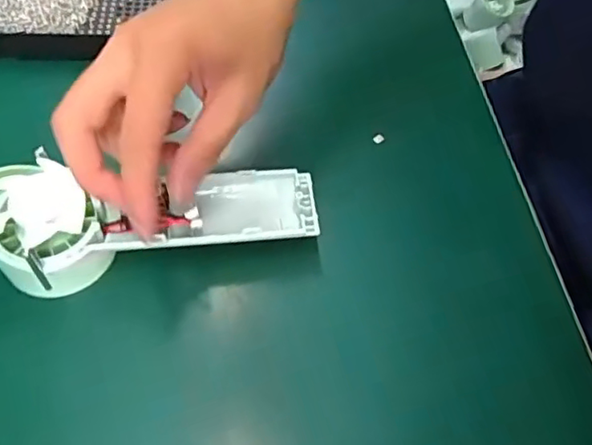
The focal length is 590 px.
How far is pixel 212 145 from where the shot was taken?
28.9 cm

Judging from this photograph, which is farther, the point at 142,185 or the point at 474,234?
the point at 474,234

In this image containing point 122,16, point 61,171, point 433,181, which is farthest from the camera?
point 122,16

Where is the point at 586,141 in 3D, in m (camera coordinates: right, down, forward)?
(0.179, -0.050, 0.367)

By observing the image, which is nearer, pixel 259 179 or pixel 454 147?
pixel 259 179

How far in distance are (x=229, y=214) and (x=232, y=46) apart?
0.098 meters

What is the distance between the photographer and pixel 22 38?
397 millimetres

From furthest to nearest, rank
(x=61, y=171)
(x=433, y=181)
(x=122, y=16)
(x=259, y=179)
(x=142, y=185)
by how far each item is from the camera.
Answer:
1. (x=122, y=16)
2. (x=433, y=181)
3. (x=259, y=179)
4. (x=61, y=171)
5. (x=142, y=185)

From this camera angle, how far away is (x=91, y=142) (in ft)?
0.884

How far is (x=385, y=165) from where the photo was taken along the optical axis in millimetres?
382

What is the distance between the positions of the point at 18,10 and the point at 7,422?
10.60 inches

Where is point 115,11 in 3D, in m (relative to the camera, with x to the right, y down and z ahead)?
(-0.132, -0.154, 0.425)

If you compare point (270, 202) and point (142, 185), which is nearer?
point (142, 185)

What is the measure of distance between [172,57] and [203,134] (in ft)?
0.156

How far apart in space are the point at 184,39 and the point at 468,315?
0.241 m

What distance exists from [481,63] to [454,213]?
712 millimetres

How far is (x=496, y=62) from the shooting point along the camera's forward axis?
3.286ft

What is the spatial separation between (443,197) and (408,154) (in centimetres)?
3.5

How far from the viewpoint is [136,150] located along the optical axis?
0.267 m

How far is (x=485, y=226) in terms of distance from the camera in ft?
1.194

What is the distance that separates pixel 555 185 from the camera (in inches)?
16.35

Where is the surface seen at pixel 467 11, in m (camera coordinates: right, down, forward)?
(0.306, -0.377, 1.052)

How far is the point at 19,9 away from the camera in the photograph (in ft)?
1.327
